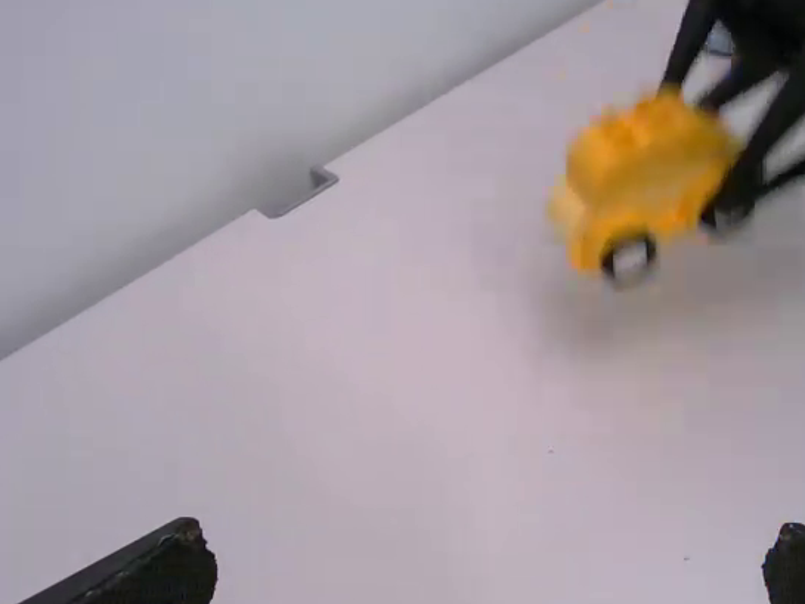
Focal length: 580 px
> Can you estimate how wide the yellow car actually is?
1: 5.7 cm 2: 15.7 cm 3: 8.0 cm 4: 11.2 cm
3: 8.0 cm
